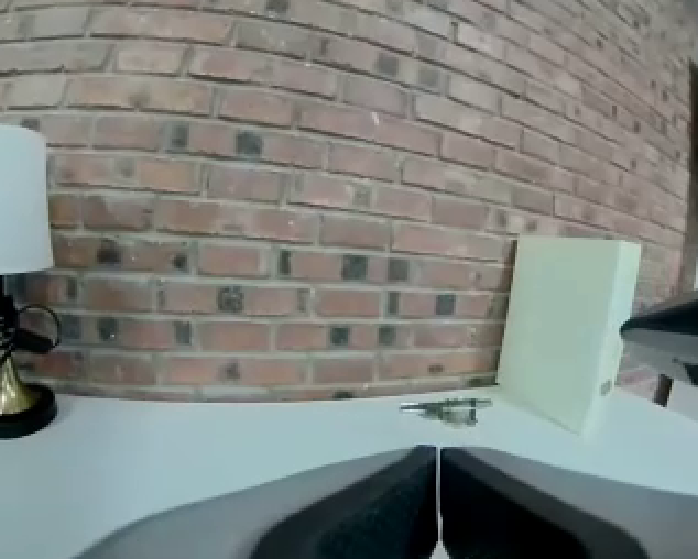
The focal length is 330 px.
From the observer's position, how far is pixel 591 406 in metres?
0.409

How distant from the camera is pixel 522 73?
57.5cm

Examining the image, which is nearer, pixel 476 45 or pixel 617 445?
pixel 617 445

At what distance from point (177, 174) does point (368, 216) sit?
30.3cm

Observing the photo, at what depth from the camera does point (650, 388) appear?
82.2 centimetres

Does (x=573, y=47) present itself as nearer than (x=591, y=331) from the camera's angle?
No

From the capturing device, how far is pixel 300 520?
65 millimetres

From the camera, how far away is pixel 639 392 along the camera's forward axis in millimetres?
807

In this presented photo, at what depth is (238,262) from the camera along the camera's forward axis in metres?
0.523

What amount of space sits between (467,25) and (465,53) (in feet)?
0.223

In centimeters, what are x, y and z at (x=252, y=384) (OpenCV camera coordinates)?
(-16.5, 17.1, 55.0)

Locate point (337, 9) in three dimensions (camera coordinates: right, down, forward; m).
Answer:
(-0.042, -0.457, 0.491)

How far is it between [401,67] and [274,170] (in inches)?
11.22

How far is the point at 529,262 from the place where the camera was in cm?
57.6

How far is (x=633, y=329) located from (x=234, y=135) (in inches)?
21.83

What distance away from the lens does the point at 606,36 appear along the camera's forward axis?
1.996 ft

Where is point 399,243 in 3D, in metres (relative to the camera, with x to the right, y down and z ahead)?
(0.086, -0.063, 0.570)

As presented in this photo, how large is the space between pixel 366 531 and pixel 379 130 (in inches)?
22.18

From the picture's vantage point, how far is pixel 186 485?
34.3 centimetres

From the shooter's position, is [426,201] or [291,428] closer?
[291,428]

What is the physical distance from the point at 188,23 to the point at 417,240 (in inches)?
20.61
